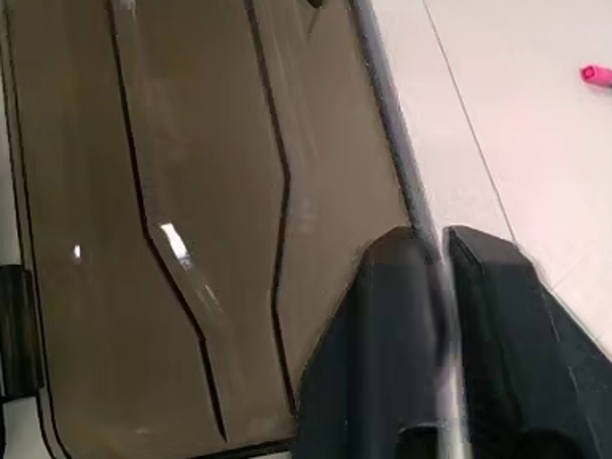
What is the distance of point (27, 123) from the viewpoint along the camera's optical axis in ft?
0.493

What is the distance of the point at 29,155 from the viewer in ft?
0.488

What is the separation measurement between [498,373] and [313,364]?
0.020m

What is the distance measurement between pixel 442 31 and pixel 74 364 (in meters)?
0.262

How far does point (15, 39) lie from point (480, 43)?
265mm

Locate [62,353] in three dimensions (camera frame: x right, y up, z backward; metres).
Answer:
(-0.052, -0.027, -0.138)

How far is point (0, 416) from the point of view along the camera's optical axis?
0.130 m

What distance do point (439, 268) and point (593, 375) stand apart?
2.6 cm

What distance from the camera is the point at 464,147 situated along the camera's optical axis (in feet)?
0.962

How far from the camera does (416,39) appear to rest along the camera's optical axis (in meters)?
0.305

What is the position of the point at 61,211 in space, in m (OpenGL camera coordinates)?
(-0.056, 0.004, -0.146)

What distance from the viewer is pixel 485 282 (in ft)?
0.245

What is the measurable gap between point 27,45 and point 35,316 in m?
0.066

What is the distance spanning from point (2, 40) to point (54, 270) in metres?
0.060

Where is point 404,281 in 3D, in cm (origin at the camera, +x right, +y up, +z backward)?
(1.2, -0.6, -7.7)

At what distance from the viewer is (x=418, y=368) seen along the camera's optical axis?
0.216 feet

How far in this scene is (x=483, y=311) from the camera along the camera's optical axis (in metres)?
0.072

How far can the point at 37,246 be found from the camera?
0.144 meters
